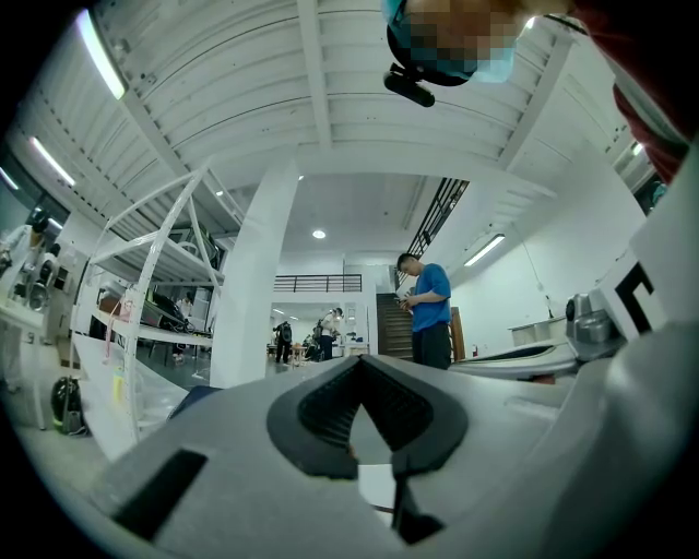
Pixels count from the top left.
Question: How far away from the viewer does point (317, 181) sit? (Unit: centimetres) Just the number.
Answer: 449.9

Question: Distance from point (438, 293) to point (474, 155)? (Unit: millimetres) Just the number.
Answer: 1707

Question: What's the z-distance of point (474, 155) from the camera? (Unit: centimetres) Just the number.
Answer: 135.9

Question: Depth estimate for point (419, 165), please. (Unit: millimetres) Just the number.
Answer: 1388

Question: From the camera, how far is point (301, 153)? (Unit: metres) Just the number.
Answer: 1.369

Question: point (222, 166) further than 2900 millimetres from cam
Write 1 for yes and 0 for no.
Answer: 0

